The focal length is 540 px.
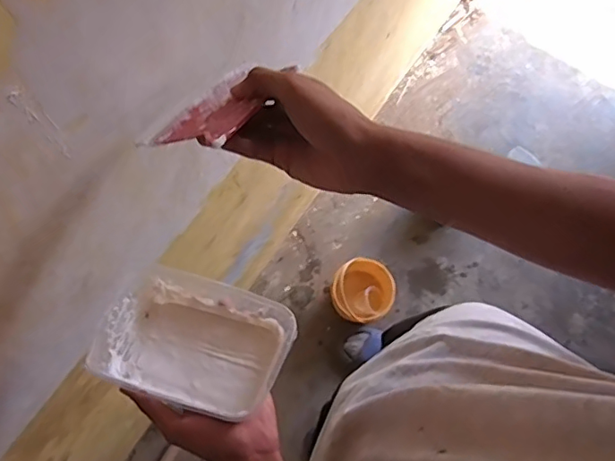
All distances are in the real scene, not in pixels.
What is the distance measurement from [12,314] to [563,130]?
1549 millimetres

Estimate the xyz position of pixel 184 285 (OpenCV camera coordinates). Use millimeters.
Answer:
(-121, 55, 529)

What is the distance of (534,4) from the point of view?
1.773 metres

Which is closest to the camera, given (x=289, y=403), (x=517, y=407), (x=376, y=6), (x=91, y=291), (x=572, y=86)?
(x=517, y=407)

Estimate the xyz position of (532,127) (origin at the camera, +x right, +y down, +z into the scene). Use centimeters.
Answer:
(65.5, -30.2, 160.8)

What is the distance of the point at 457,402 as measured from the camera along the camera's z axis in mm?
400

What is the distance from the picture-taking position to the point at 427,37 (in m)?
1.706

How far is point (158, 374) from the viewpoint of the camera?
51.4cm

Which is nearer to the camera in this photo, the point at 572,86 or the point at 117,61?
the point at 117,61

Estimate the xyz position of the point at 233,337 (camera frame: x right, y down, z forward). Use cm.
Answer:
(-7.3, 10.5, 52.7)

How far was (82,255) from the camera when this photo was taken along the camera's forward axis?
0.550m

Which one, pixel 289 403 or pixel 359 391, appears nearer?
pixel 359 391

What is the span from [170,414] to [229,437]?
0.187ft

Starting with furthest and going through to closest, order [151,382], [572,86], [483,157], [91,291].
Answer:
[572,86] > [91,291] > [151,382] > [483,157]

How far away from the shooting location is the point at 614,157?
1.594 meters

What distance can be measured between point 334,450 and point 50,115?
368 mm

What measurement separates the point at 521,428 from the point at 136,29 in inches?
14.91

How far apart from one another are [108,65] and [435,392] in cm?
35.1

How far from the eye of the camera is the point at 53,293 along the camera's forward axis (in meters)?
0.537

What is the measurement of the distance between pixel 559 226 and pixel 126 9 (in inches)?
13.71

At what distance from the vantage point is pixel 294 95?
0.383 m

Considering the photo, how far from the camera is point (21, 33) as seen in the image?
1.031 ft

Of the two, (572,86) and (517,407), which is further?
(572,86)
